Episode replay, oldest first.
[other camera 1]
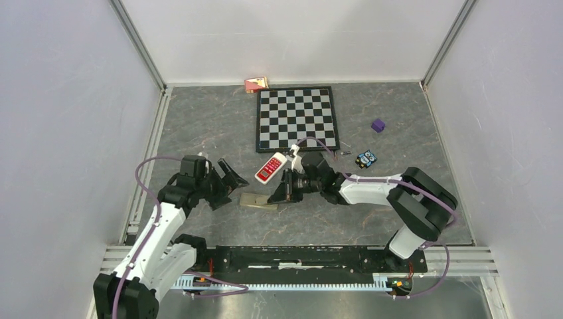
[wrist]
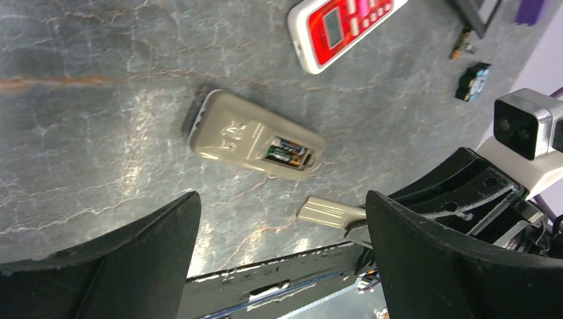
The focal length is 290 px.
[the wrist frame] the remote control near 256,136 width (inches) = 1.8
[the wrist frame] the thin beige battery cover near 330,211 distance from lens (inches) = 8.4
